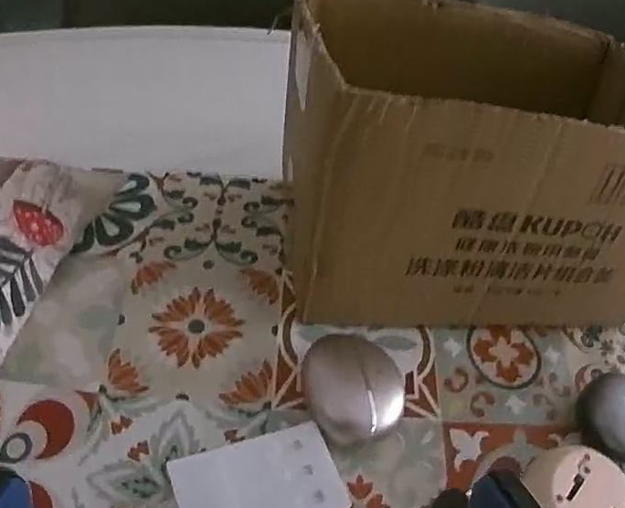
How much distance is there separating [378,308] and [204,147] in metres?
0.212

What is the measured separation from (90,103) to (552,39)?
394 millimetres

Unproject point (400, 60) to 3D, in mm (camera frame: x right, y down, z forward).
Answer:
(60, -128, 354)

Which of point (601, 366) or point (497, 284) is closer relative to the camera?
point (497, 284)

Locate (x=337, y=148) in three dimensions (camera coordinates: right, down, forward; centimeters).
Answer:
(1.1, -4.4, 23.2)

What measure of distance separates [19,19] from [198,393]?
1686mm

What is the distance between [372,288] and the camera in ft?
0.978

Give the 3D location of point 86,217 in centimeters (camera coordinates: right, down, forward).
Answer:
(-14.6, -2.6, 34.4)

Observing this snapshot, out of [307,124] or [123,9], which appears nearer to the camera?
[307,124]

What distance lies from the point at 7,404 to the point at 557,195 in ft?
0.996

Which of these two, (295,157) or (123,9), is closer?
(295,157)

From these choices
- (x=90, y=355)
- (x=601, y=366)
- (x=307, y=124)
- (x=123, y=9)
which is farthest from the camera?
(x=123, y=9)

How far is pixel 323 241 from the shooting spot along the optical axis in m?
0.269

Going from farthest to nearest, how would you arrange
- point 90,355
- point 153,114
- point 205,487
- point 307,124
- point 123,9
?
point 123,9 → point 153,114 → point 90,355 → point 307,124 → point 205,487

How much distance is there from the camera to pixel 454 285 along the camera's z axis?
300mm

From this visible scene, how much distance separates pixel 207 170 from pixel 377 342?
0.627 feet

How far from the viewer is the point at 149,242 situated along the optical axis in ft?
1.176

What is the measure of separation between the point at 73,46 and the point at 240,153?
0.300m

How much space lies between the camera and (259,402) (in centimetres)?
28.5

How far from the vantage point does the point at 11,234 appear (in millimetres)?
281

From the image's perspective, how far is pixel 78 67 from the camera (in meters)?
0.535

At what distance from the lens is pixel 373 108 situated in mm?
218

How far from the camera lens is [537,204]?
10.20 inches
